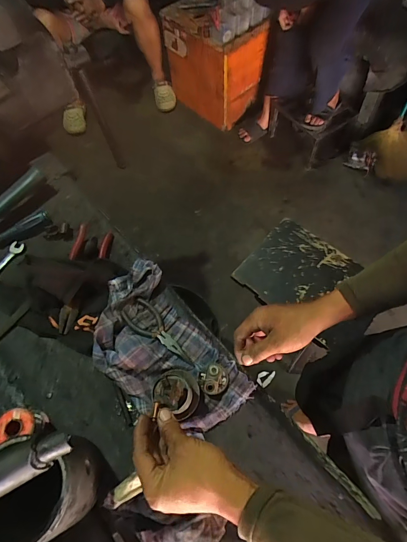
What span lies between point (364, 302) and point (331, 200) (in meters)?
1.478

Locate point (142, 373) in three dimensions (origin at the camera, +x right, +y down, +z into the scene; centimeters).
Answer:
(-9.7, 16.8, 52.7)

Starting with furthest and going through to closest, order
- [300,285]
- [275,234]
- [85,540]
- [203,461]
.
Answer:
[275,234] → [300,285] → [85,540] → [203,461]

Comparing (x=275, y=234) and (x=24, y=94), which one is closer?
(x=24, y=94)

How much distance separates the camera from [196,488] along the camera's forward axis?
336 mm

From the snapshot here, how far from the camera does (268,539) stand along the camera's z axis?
297 mm

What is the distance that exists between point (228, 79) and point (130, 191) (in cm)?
84.7

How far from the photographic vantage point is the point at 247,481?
34.1 centimetres

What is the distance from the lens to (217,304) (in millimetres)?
1530

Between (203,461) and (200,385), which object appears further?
(200,385)

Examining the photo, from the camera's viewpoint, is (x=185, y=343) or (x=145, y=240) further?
(x=145, y=240)

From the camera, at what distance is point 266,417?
1.610ft

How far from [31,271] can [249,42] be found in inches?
65.19

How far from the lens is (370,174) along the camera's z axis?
1.685 metres

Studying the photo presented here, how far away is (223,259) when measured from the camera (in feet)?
5.228

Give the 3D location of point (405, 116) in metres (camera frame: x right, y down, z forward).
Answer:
(1.032, -0.785, 1.571)

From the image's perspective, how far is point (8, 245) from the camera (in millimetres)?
647

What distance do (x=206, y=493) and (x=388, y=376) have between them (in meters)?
0.280

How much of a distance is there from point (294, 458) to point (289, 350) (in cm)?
17.0

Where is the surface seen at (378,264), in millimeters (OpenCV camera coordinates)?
(235, -9, 415)

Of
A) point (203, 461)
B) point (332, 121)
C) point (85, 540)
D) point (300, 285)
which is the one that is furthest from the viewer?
point (332, 121)

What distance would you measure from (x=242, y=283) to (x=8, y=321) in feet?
1.890

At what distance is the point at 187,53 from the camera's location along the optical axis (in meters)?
1.845
